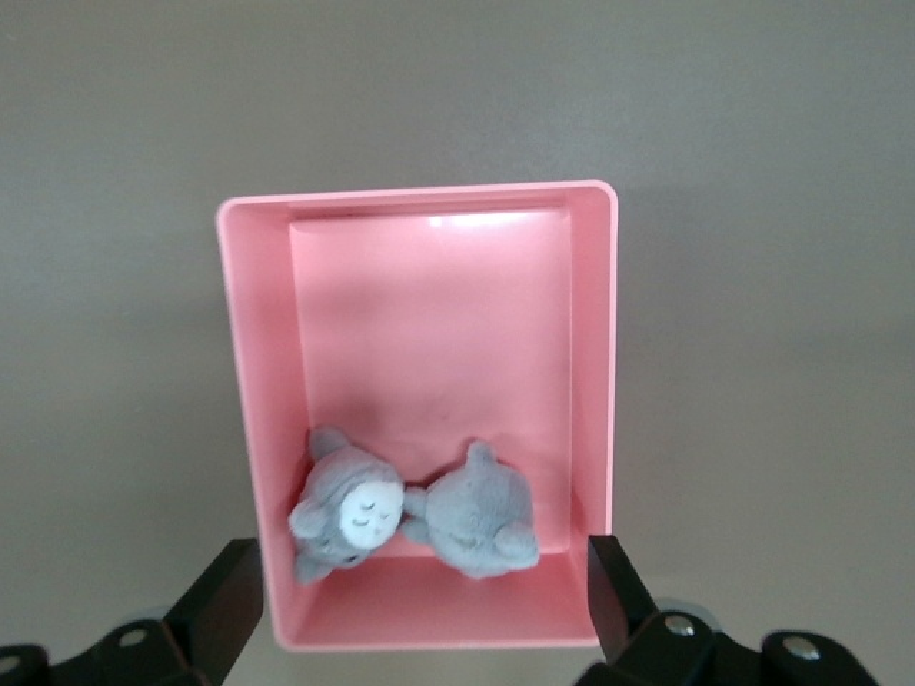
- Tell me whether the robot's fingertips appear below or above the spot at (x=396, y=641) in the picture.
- In the picture, the robot's fingertips are above the spot at (x=396, y=641).
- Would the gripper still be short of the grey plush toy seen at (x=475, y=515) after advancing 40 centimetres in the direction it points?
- no
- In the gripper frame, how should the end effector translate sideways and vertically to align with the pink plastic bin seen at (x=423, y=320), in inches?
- Shift 0.6 inches to the left and 1.8 inches up.
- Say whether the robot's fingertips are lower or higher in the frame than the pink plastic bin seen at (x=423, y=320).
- In the frame, the robot's fingertips appear lower than the pink plastic bin seen at (x=423, y=320).
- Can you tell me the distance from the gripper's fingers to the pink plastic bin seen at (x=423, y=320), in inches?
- Something like 11.3 inches.
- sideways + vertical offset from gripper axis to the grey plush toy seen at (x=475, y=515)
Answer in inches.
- In the gripper's frame, pointing the fingers straight at the grey plush toy seen at (x=475, y=515) calls for a shift of 0.9 inches to the right and 3.7 inches down.
